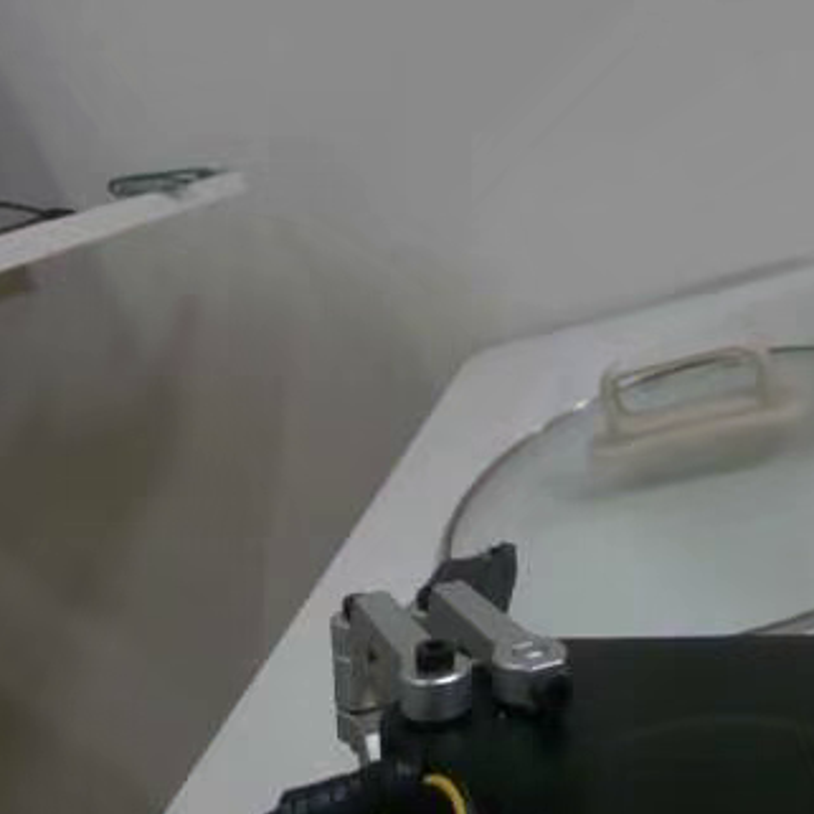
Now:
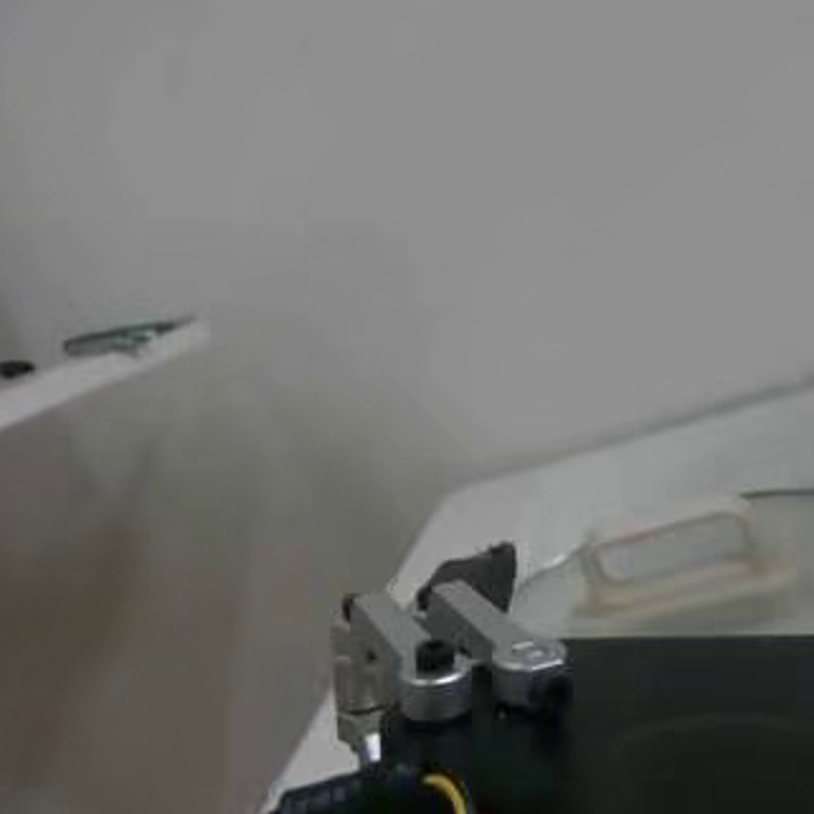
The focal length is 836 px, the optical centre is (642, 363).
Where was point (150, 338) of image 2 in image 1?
[192, 181]
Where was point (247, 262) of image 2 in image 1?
[281, 117]
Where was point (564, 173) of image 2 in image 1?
[595, 34]
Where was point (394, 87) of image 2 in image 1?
out of view
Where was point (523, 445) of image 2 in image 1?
[548, 307]
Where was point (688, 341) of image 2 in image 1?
[712, 209]
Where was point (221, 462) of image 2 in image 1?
[258, 316]
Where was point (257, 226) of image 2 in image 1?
[290, 81]
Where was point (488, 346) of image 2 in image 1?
[515, 208]
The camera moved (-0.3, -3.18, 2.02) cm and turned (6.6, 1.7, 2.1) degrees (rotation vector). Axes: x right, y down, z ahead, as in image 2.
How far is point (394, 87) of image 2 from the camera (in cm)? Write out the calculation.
Match in image 1: out of view, so can't triangulate
Estimated depth ≈ 68.4 cm
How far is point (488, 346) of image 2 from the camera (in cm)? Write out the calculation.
Match in image 1: (515, 208)
Lens distortion: small
Without the rotation = (515, 208) rotated by (-6.6, -1.7, -2.1) degrees = (488, 311)
Parallax in y = 311 - 346 = -35 px
Pixels from centre = 311 - 363 = -52 px
Depth = (focal length · move down - pixels from centre · move ahead) / parallax = (836 · (-3.18) - (-52) · 2.02) / (-35) = (-2658.48 - (-105.04)) / (-35) = -2553.44 / (-35) = 73.0 cm
